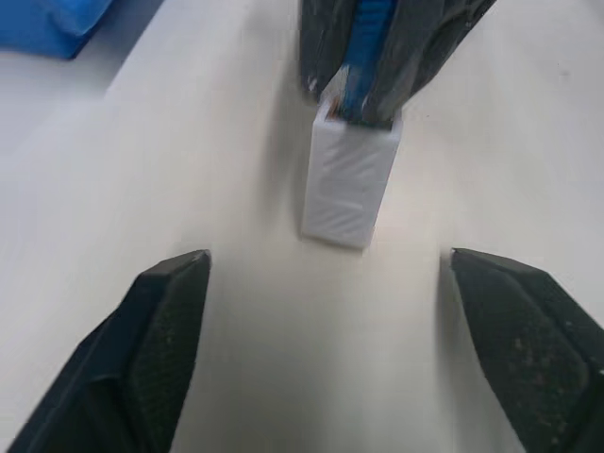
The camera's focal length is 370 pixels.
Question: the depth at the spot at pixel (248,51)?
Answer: About 15.8 centimetres

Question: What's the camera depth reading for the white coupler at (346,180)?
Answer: About 9.2 centimetres

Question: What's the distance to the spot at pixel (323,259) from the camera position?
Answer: About 11.1 centimetres

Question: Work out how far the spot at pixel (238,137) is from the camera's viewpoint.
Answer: About 13.5 centimetres

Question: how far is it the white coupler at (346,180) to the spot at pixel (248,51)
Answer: About 9.8 centimetres

